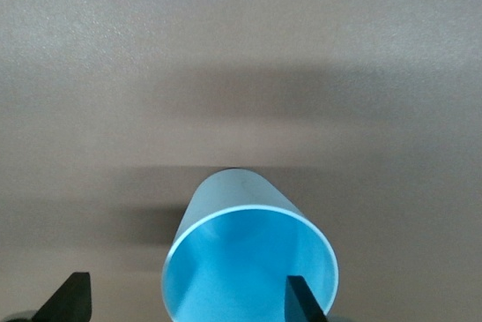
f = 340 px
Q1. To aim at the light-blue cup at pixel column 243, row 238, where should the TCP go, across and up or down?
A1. right by 33 mm, then up by 6 mm

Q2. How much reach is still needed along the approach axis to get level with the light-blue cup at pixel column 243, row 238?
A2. 69 mm

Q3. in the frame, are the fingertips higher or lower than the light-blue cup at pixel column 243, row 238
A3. lower

